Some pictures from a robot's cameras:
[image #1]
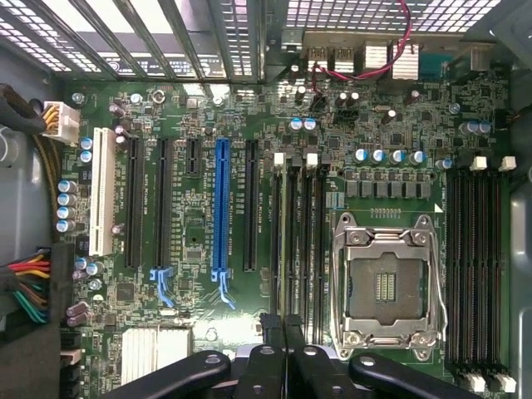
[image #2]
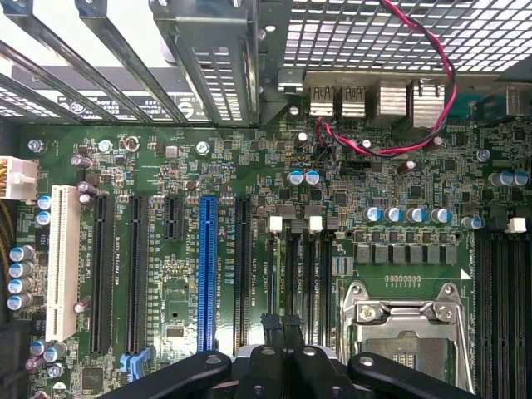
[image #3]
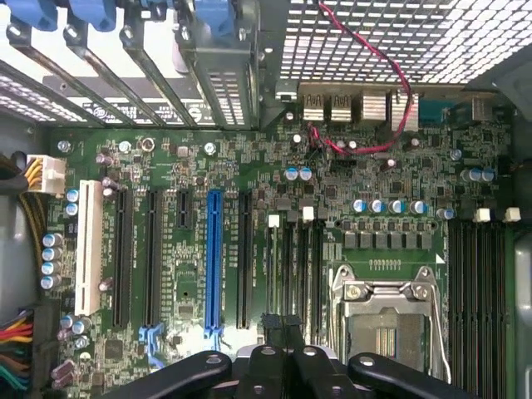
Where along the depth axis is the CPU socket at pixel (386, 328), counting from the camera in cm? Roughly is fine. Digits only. 22
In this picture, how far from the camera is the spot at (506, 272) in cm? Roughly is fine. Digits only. 22
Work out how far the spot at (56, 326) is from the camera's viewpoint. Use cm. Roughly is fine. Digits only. 21
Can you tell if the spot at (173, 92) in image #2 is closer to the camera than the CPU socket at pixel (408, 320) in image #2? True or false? True
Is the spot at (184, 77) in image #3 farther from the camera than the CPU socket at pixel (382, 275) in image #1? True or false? False
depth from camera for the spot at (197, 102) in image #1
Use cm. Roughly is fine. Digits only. 23
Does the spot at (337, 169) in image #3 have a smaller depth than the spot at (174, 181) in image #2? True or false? False
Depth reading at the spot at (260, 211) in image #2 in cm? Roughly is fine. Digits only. 19
